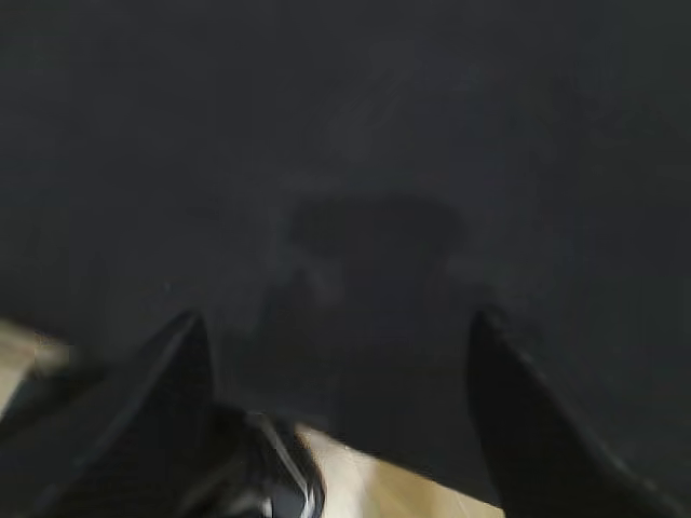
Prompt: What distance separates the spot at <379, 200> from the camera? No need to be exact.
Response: 10 in.

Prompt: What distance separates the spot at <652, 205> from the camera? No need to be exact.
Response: 9 in.

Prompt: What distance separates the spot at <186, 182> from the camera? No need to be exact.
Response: 10 in.

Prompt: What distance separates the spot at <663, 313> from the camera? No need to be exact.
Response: 9 in.

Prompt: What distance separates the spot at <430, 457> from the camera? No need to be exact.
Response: 8 in.

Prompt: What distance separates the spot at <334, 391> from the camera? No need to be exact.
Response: 9 in.

